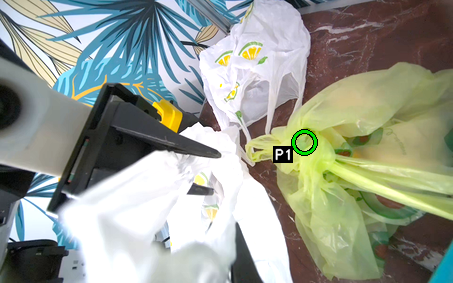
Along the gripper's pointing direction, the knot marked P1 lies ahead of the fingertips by 11.4 cm.
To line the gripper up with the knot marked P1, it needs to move 10.1 cm to the right.
